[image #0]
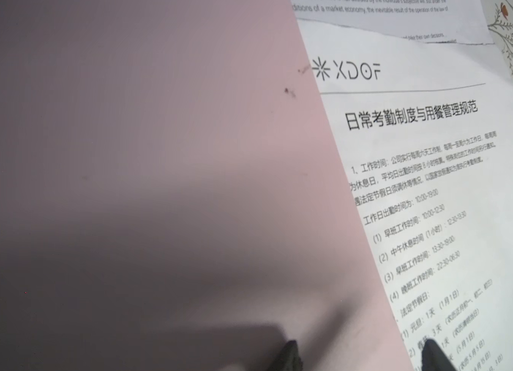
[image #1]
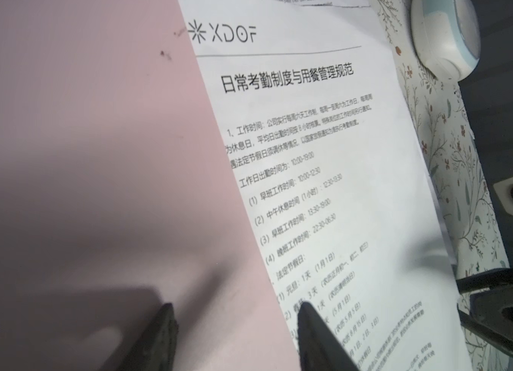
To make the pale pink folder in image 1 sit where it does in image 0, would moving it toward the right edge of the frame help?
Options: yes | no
yes
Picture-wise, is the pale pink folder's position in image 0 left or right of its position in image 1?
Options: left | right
right
